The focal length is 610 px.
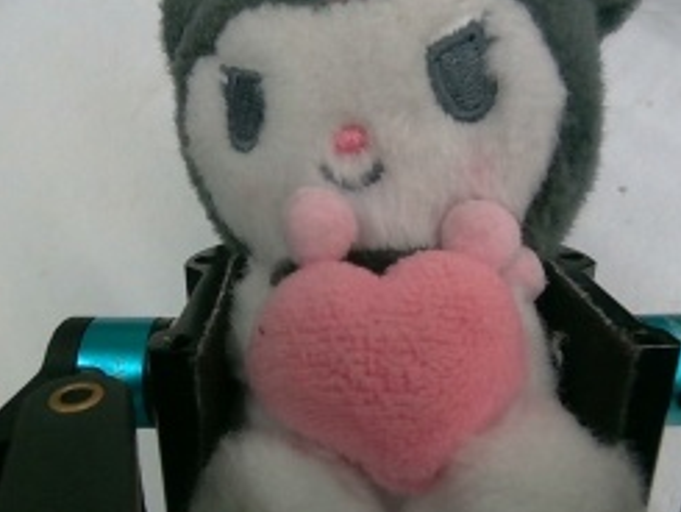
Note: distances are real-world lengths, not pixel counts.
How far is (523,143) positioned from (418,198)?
0.01 m

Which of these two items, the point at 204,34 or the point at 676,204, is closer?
the point at 204,34

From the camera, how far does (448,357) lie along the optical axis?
0.07 meters

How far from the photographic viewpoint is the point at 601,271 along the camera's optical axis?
18.6cm

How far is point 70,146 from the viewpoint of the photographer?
0.24 m

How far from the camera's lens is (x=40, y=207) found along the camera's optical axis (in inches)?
9.09

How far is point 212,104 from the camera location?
0.255 feet

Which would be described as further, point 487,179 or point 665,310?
point 665,310

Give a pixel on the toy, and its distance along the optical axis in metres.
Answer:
[384, 276], 0.069 metres

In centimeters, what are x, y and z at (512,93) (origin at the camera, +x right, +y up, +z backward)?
(2.0, 1.9, -7.3)

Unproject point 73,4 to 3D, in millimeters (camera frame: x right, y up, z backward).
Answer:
(-125, 118, -279)

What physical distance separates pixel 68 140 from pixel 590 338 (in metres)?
0.23

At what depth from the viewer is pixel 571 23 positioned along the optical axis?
0.237 ft

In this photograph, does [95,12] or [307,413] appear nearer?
[307,413]

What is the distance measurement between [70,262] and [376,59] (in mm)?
180

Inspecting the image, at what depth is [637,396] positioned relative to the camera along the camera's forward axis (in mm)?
74

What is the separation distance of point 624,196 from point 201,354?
6.46 inches

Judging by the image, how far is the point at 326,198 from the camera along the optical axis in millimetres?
74
